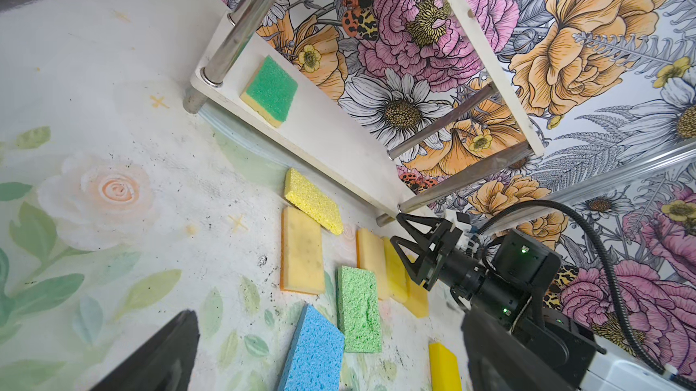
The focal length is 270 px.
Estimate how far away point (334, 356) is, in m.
0.365
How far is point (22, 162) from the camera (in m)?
0.241
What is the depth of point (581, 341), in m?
0.327
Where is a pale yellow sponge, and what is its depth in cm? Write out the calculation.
Location: (305, 196)
Endpoints: (285, 180), (342, 224)
Apparent size = √((342 - 285)² + (224 - 180)²) = 72 px
Real size ≈ 12.3 cm
Depth = focal length · real size / apparent size = 270 · 12.3 / 72 = 46.1 cm
